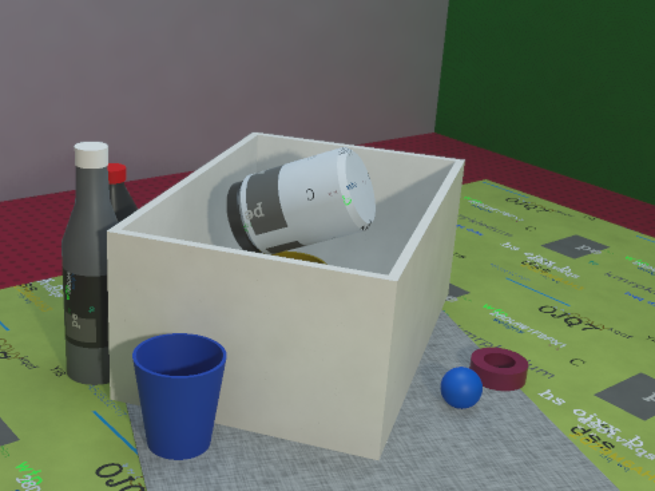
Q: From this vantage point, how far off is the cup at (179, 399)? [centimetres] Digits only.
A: 77.2
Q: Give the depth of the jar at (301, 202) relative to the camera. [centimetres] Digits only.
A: 91.9
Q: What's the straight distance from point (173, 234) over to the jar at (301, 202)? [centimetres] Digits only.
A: 13.7
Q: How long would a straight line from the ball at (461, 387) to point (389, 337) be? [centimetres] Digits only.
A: 14.7
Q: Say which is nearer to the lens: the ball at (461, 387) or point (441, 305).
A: ball at (461, 387)
